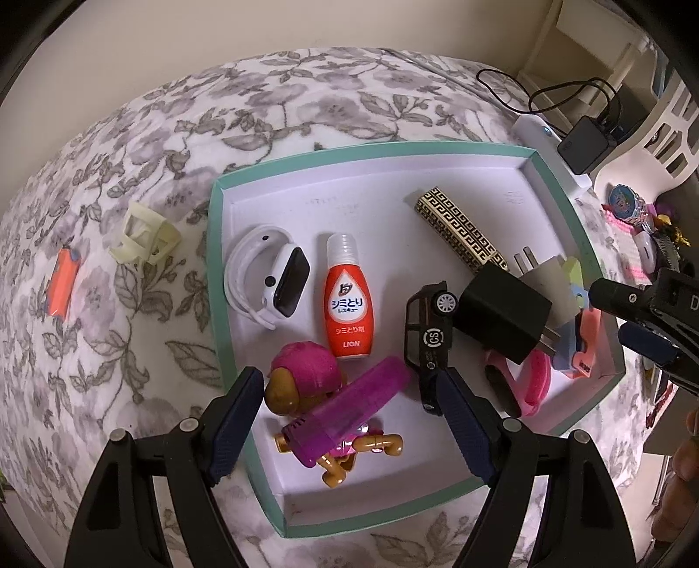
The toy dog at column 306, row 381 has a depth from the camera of 11.9 centimeters.
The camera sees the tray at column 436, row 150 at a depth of 18.5 centimeters.
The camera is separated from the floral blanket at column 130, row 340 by 15.5 centimeters.
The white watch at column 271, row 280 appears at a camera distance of 13.2 centimeters.
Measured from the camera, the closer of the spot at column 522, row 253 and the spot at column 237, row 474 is the spot at column 237, row 474.
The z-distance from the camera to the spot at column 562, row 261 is 18.5 centimeters.
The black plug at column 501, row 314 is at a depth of 12.5 centimeters.
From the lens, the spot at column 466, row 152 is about 19.0 centimeters away.
